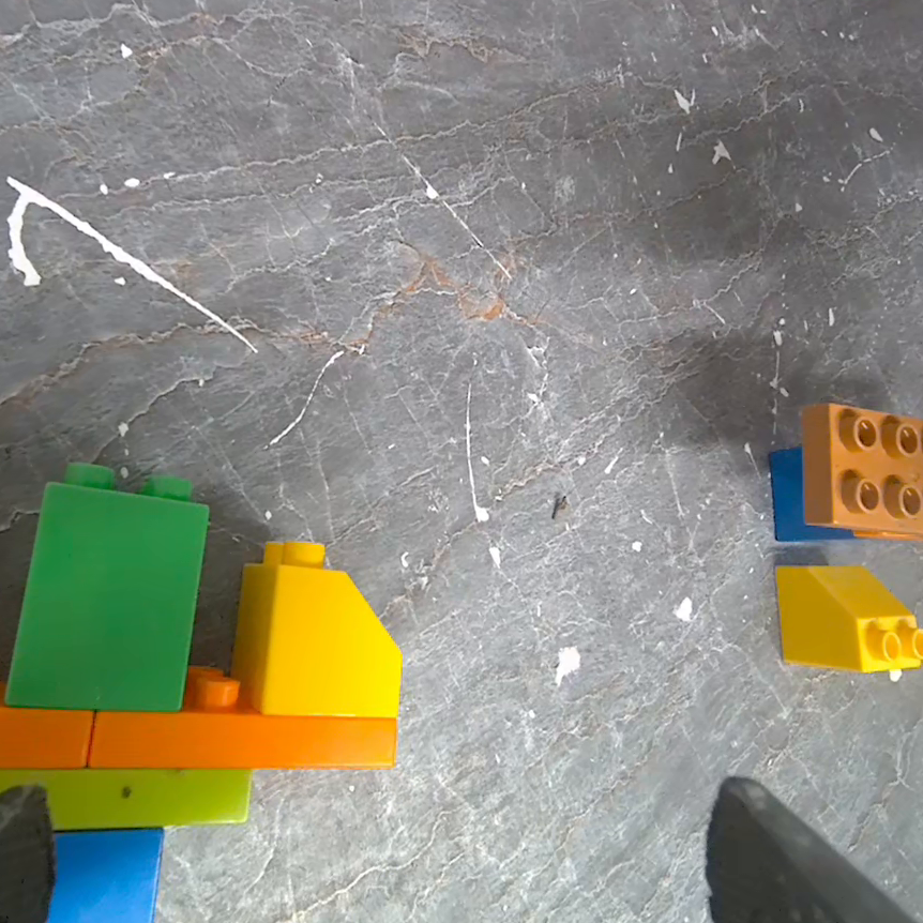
I want to know how far the green brick at pixel column 106, row 622 is from the camera.
Options: 25.4 cm | 13.5 cm | 7.2 cm
-> 13.5 cm
Jaw opening for the green brick at pixel column 106, row 622?
Options: 6.6 cm | 14.3 cm | 1.4 cm | 3.1 cm
-> 3.1 cm
